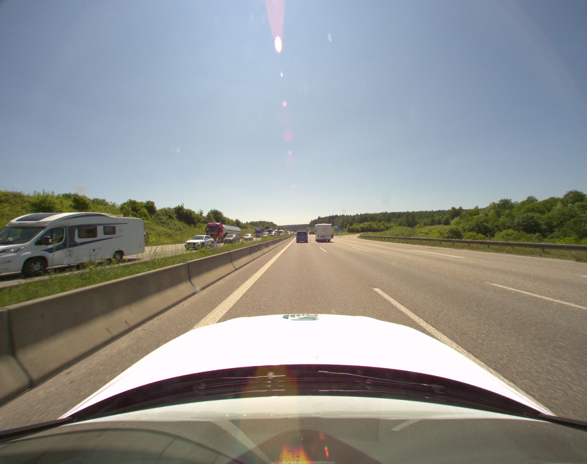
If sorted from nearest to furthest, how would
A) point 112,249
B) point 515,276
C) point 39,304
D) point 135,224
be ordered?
point 39,304 < point 515,276 < point 112,249 < point 135,224

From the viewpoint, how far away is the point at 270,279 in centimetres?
721

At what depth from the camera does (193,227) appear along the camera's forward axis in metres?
63.0

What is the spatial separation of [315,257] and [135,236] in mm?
11673

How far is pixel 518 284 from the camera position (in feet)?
19.9

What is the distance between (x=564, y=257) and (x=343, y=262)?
39.6 ft

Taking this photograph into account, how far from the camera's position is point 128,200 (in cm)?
4393

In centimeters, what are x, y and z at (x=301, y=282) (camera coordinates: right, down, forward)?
(11, 158, 673)

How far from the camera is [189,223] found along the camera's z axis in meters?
58.3

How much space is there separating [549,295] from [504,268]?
14.6 feet

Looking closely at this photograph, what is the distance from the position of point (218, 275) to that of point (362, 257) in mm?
8785

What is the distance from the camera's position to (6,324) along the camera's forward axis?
220 centimetres

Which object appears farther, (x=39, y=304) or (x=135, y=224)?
(x=135, y=224)

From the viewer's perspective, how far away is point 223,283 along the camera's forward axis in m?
6.75

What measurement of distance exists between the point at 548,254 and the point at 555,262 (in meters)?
3.32

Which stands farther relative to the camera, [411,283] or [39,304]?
[411,283]

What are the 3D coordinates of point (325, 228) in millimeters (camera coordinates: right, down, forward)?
(4386, -341, 34519)

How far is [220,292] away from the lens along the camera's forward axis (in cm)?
575

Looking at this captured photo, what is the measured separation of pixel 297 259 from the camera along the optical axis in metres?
12.8

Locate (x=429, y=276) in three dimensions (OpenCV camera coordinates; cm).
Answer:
(438, 151, 727)

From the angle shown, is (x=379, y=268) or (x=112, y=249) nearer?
(x=379, y=268)

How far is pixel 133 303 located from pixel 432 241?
28305 mm

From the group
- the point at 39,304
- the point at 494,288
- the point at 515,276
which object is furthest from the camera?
the point at 515,276
